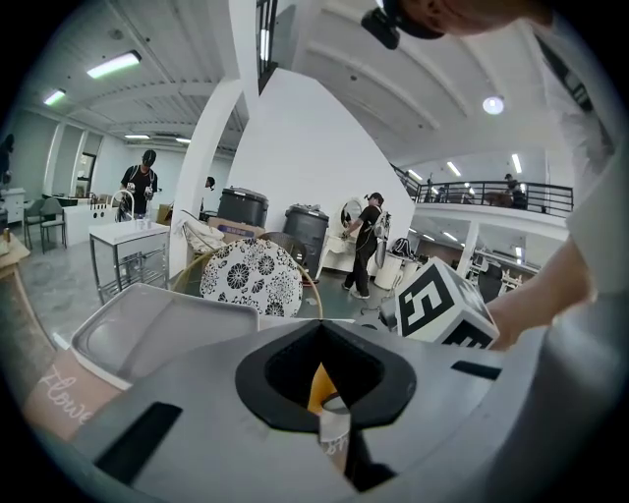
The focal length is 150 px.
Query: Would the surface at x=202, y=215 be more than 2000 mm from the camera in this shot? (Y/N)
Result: Y
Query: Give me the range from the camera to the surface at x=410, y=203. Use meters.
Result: 3.032 m from the camera.
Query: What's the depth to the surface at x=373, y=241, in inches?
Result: 82.3 in, roughly.
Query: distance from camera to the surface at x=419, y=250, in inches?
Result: About 324.8 in.
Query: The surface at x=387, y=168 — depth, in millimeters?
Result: It's roughly 2659 mm from the lens.
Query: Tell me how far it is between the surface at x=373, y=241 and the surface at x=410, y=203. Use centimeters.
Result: Approximately 189.2 cm.
